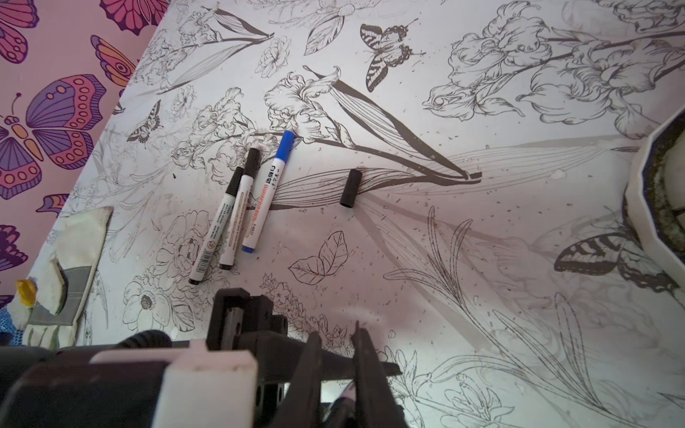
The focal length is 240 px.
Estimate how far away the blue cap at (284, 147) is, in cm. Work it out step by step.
Actual size ≈ 3.3 cm
Edge pixels: (280, 159), (291, 131)
Apparent size = √((291 − 280)² + (159 − 131)²) = 30 px
Depth = focal length × actual size ÷ apparent size = 240 × 3.3 ÷ 30 = 26.4 cm
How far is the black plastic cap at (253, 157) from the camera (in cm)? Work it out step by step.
Actual size ≈ 3.4 cm
Edge pixels: (249, 176), (256, 148)
Apparent size = √((256 − 249)² + (176 − 148)²) = 29 px
Depth = focal length × actual size ÷ apparent size = 240 × 3.4 ÷ 29 = 28.1 cm
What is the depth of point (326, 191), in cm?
25.4
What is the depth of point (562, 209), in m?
0.18
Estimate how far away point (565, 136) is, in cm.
19.0
